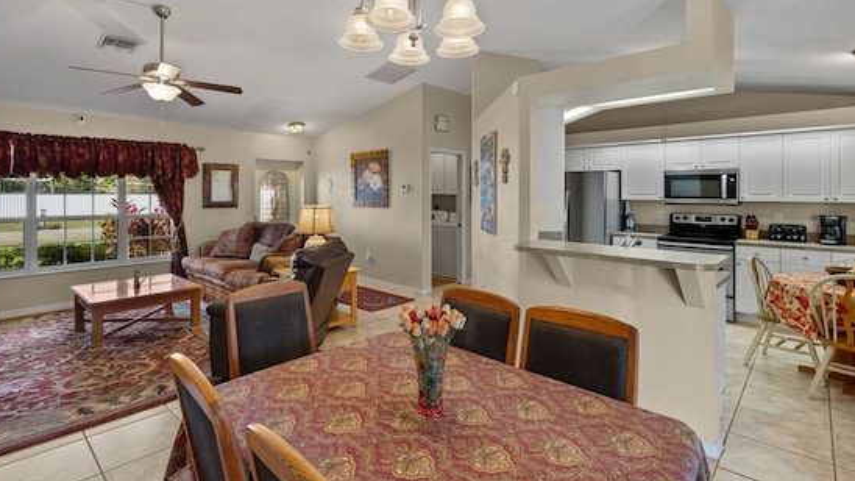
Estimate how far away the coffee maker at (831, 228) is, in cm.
434.8
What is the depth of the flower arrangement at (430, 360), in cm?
131.2
